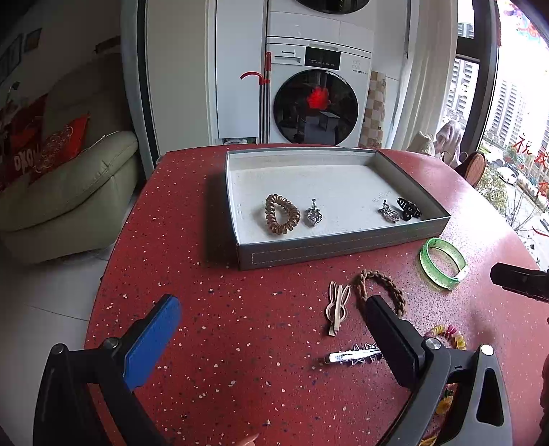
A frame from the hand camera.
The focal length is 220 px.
Measured point to point, the beige bunny clip at column 337, row 309 and the silver star clip at column 354, row 354 are 4.4cm apart.
Of the heart pendant at column 313, row 217 and the beige bunny clip at column 337, row 309, the camera is closer to the beige bunny clip.
Seen from the camera, of the washing machine at column 317, row 95 and the silver star clip at column 354, row 354 the further one is the washing machine.
Measured point to point, the washing machine at column 317, row 95 and the grey tray at column 338, row 247 are 111.1cm apart.
Relative to the camera, pixel column 275, row 72 is deeper than the grey tray at column 338, row 247 by 72.9cm.
Seen from the camera, pixel column 218, row 257 lies at a depth of 22.0cm.
The z-distance from the camera to pixel column 180, row 378 is 12.6cm.
The depth of pixel column 134, row 287 is 18.5cm.
